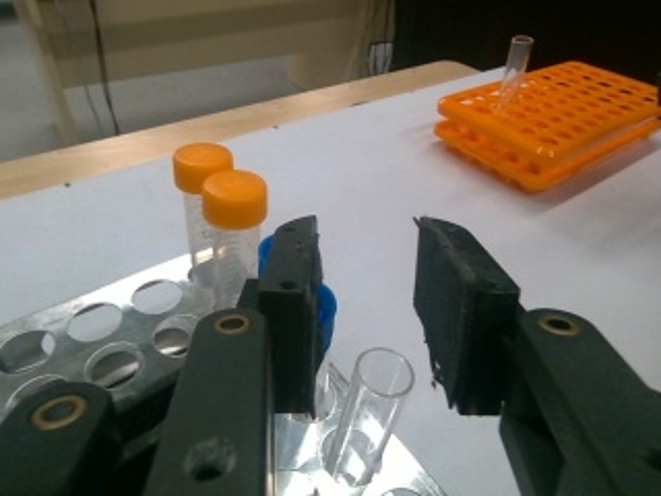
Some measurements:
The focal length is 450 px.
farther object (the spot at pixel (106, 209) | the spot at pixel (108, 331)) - The spot at pixel (106, 209).
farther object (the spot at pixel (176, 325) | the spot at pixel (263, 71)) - The spot at pixel (263, 71).
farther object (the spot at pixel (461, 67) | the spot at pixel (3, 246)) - The spot at pixel (461, 67).
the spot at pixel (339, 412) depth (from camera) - 0.142 m.
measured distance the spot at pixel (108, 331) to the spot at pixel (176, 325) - 0.025 m.
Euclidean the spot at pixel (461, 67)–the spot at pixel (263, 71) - 1.907 m.
